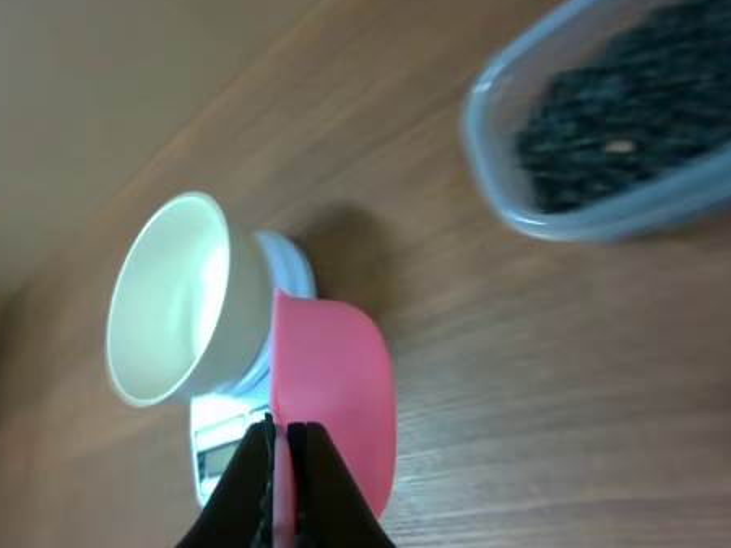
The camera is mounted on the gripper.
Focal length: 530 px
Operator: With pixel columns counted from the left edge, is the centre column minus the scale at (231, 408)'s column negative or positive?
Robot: positive
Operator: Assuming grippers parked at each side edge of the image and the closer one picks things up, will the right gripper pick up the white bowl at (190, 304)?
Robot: no
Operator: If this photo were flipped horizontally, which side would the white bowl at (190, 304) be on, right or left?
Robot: right
